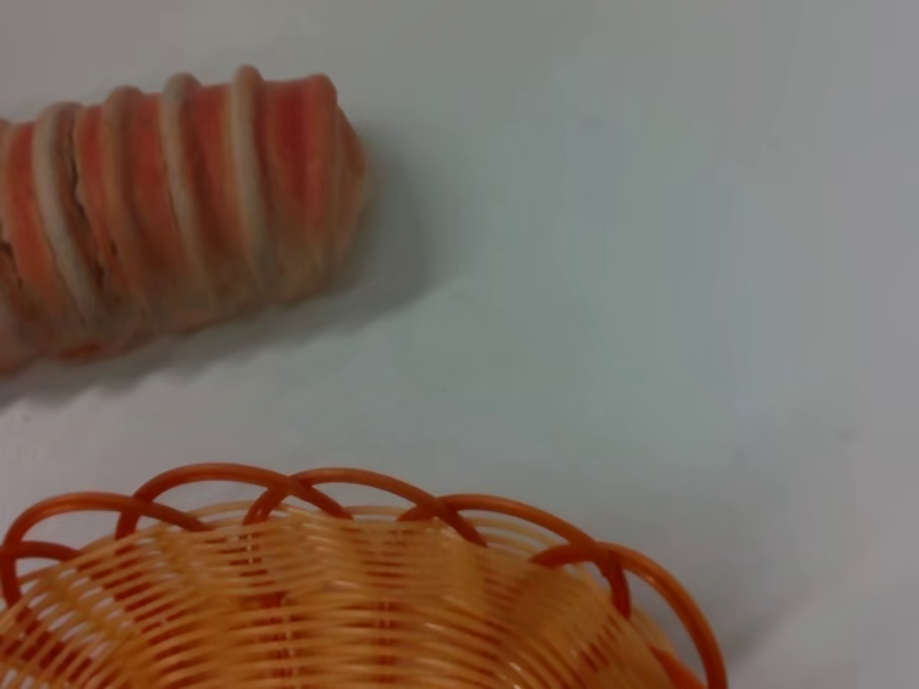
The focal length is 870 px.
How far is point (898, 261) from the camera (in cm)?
22.9
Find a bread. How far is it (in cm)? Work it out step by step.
Pixel: (174, 201)
Edges: (145, 93), (196, 328)
Size in the image = sqrt((196 - 145)^2 + (328 - 93)^2) = 240 px
True size: about 6.0 cm
Depth = focal length * true size / size in the image = 870 * 6.0 / 240 = 21.8 cm
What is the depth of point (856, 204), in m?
0.23
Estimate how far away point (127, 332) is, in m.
0.22
